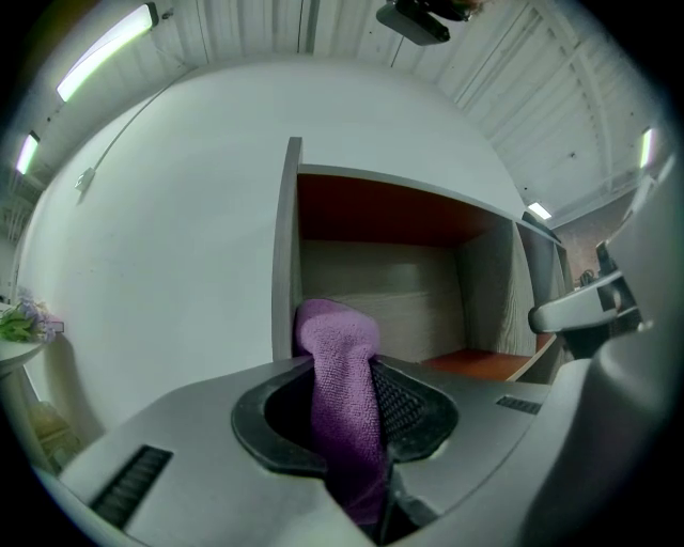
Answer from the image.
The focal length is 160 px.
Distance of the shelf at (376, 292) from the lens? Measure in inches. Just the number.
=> 9.7
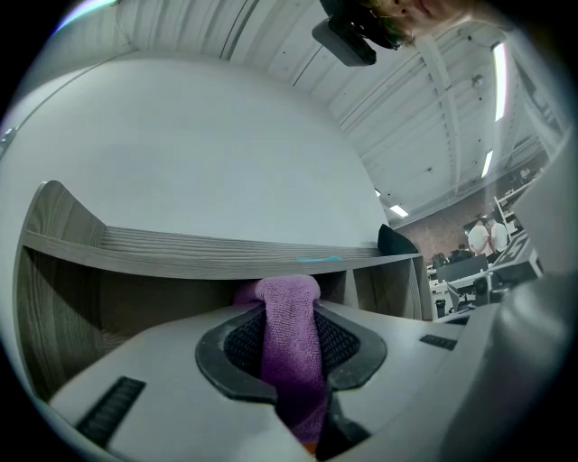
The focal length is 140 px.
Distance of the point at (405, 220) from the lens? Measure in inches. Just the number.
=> 157.2
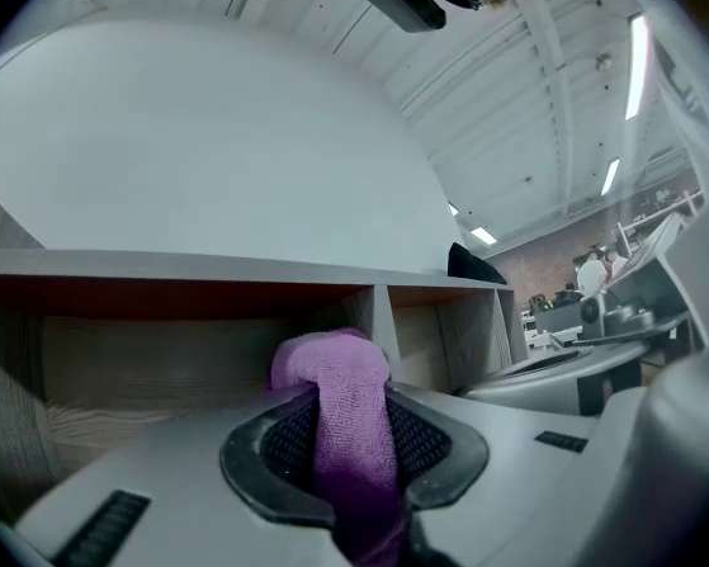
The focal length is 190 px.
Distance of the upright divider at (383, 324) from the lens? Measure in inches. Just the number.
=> 4.7
